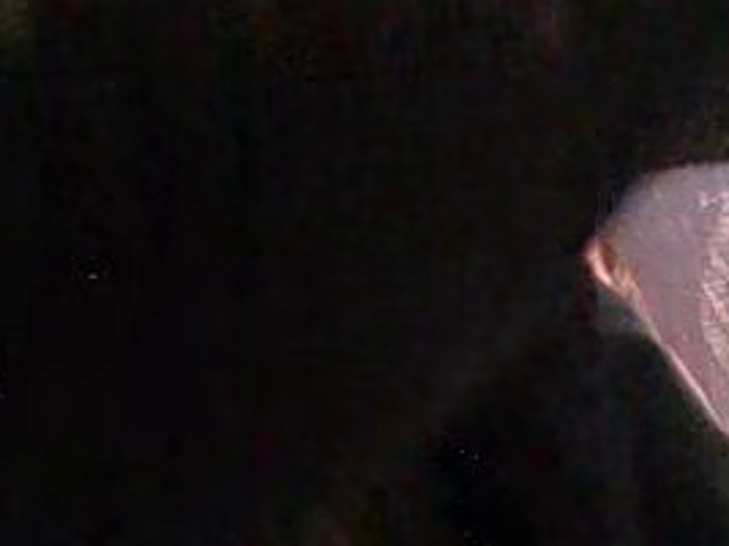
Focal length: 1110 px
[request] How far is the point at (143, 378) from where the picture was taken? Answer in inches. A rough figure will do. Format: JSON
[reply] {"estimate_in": 2}
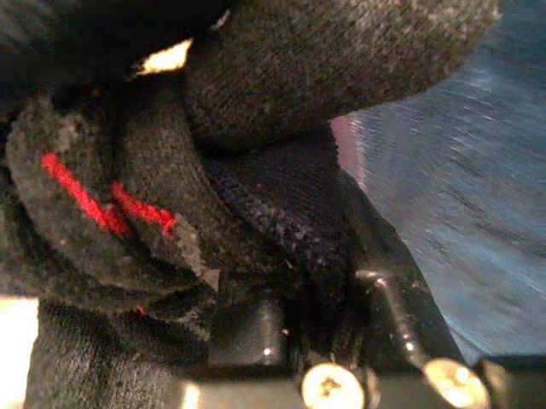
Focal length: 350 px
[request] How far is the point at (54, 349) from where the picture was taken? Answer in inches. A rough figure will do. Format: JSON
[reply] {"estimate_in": 3}
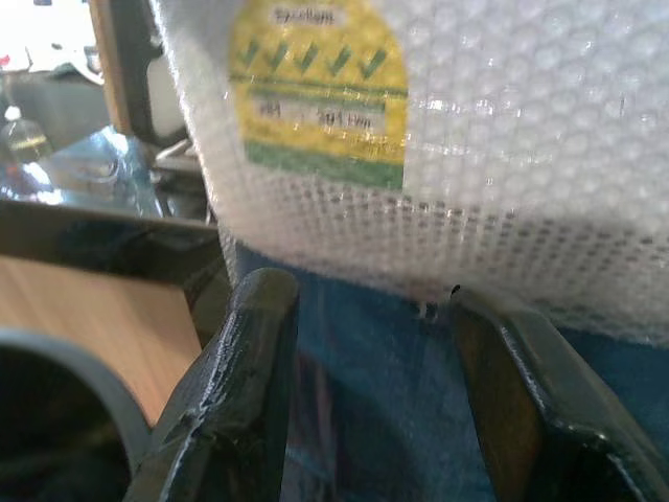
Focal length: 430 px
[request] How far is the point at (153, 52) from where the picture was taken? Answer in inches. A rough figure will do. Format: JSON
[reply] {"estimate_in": 13}
